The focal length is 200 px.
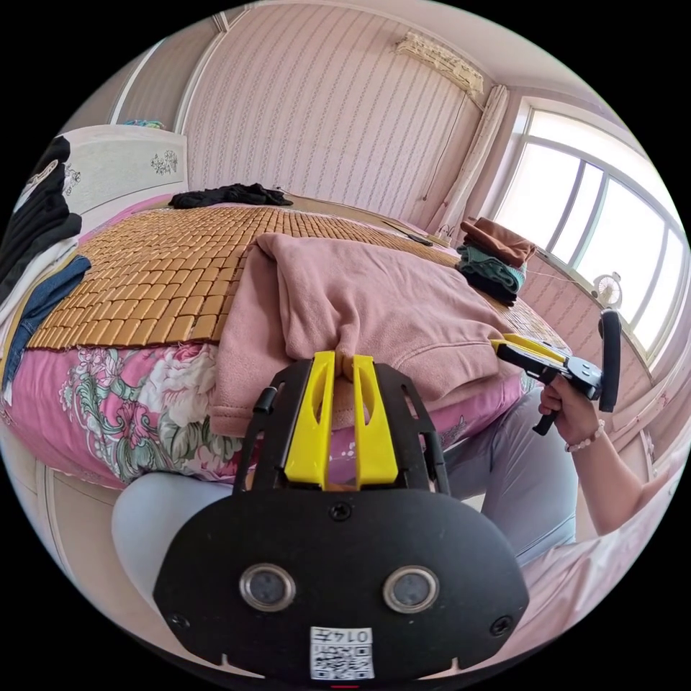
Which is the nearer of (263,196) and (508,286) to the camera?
(508,286)

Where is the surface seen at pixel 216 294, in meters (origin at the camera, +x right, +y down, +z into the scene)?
(-0.166, -0.073, 0.218)

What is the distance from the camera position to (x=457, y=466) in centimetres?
39.4

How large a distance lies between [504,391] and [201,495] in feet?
1.440

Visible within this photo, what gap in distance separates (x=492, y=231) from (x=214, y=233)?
1040 millimetres

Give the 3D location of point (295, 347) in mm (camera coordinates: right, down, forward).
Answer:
(-46, -5, 173)

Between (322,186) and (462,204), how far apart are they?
155.4 cm

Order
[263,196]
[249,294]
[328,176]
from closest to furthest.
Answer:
1. [249,294]
2. [263,196]
3. [328,176]

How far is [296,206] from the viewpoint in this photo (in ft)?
3.274

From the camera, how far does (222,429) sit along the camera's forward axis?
122 millimetres

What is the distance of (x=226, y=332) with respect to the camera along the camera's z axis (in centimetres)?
16.4

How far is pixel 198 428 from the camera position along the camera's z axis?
13.1 cm

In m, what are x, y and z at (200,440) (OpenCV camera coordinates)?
(-0.121, 0.072, 0.130)

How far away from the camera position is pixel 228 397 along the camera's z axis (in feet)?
0.418

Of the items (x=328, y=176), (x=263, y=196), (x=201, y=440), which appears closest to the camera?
(x=201, y=440)

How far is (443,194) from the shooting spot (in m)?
1.817

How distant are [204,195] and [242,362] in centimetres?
113.9

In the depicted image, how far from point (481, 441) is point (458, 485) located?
0.129m

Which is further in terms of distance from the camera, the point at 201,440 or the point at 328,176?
the point at 328,176

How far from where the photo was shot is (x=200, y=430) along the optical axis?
13.1 cm

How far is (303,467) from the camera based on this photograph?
0.203ft

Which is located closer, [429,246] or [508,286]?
[508,286]

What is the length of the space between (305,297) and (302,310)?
16 mm
